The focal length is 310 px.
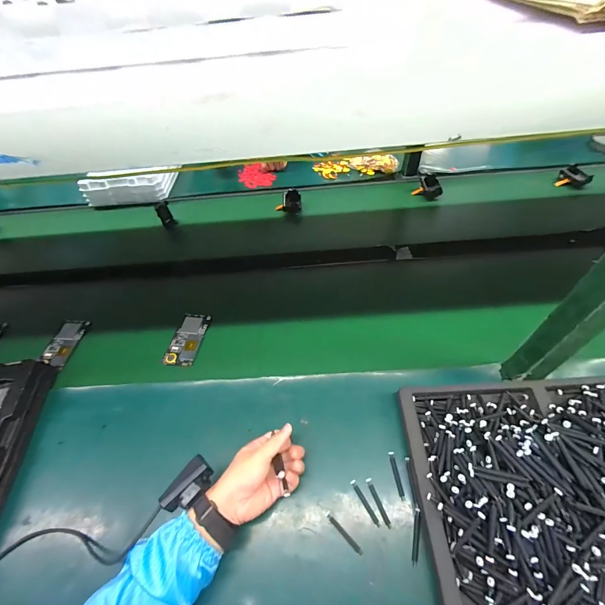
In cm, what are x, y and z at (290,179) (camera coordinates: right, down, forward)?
(-3.9, -40.5, 100.8)

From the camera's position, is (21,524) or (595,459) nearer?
(595,459)

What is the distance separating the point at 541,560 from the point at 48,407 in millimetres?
779

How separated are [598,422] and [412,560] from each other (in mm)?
308

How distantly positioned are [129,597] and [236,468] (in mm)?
164

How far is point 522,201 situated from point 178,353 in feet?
3.537

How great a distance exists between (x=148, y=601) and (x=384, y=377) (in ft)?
1.409

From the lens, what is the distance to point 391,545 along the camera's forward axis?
41.5 centimetres

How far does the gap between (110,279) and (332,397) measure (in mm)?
836

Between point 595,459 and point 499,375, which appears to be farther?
point 499,375

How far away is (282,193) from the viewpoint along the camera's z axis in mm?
905

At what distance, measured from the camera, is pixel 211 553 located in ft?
1.231

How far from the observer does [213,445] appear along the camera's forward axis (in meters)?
0.520

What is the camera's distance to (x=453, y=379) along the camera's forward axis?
1.780ft

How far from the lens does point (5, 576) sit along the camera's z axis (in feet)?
1.412

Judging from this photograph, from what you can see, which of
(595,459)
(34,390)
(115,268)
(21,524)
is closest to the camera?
(595,459)

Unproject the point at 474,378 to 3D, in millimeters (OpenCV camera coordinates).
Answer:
(303, 134, 541)

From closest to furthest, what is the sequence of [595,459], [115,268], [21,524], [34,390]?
[595,459]
[21,524]
[34,390]
[115,268]

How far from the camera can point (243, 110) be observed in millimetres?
466

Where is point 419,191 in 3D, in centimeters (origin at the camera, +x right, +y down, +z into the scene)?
(34.1, -32.5, 89.5)

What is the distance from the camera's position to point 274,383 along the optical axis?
1.870 feet

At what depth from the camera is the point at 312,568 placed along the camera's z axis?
15.96 inches

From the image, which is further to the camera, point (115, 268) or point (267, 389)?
point (115, 268)
